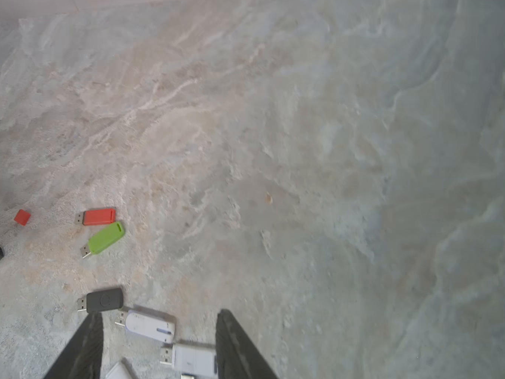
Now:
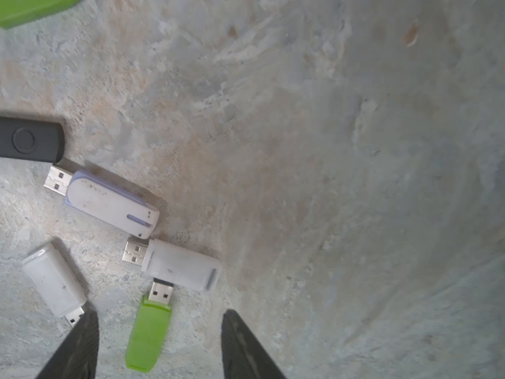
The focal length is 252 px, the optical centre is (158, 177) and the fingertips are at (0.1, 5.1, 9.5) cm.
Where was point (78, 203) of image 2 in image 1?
[131, 328]
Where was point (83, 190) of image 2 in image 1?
[133, 319]
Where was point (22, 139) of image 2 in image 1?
[104, 300]
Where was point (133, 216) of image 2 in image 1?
[160, 328]
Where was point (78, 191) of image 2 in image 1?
[130, 320]
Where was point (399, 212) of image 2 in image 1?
[322, 287]
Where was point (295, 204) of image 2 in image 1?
[252, 299]
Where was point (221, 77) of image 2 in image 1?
[188, 244]
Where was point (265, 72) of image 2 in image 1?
[207, 236]
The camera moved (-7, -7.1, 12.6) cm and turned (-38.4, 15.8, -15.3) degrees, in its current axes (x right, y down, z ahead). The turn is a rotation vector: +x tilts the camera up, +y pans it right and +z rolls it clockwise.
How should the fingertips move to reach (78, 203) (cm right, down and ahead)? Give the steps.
In image 1: (131, 328)
Lens distortion: small, but non-square pixels can throw off triangulation
Depth by eye: about 13.1 cm
Right of the camera = (x - centre x) * depth / focal length = (78 - 158) * 13.1 / 252 = -4.2 cm
Down from the camera = (y - centre y) * depth / focal length = (203 - 177) * 13.1 / 252 = 1.4 cm
Offset = (right, down, depth) - fingertips = (-4.2, 1.4, 13.1) - (0.1, 5.1, 9.5) = (-4.3, -3.7, 3.6) cm
Would closing now pinch that exact spot? no
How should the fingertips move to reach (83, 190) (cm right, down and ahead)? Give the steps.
In image 1: (133, 319)
Lens distortion: small, but non-square pixels can throw off triangulation
Depth by eye: about 13.0 cm
Right of the camera = (x - centre x) * depth / focal length = (83 - 158) * 13.0 / 252 = -3.9 cm
Down from the camera = (y - centre y) * depth / focal length = (190 - 177) * 13.0 / 252 = 0.7 cm
Offset = (right, down, depth) - fingertips = (-3.9, 0.7, 13.0) - (0.1, 5.1, 9.5) = (-4.0, -4.4, 3.5) cm
Would closing now pinch that exact spot? no
